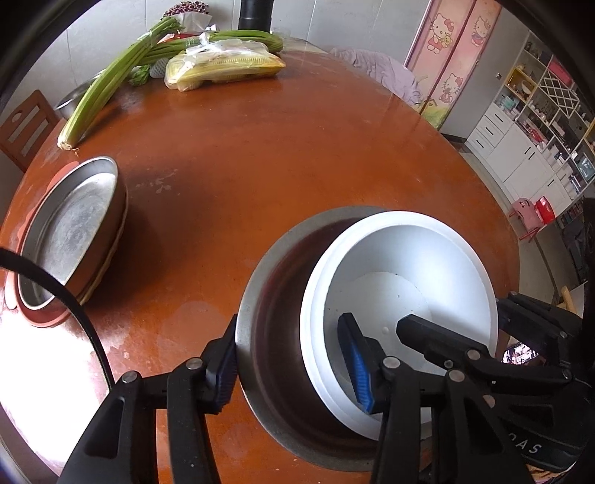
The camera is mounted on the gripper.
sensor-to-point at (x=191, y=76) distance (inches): 10
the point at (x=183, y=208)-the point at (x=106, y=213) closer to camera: point at (x=106, y=213)
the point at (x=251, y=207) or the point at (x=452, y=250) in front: point at (x=452, y=250)
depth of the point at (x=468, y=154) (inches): 79
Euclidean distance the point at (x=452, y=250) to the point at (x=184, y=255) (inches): 7
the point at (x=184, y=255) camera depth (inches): 6
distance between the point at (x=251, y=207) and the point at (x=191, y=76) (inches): 11
